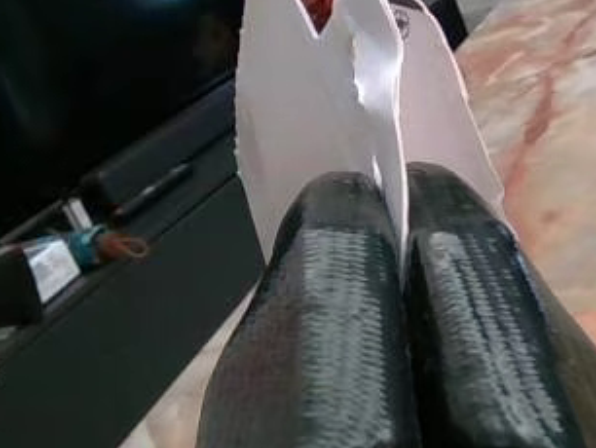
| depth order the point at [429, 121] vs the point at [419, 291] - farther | point at [429, 121] |
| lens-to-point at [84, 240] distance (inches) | 45.2 |
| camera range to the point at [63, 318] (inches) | 42.5 |
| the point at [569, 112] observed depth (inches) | 21.0 |
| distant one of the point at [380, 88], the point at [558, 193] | point at [558, 193] |
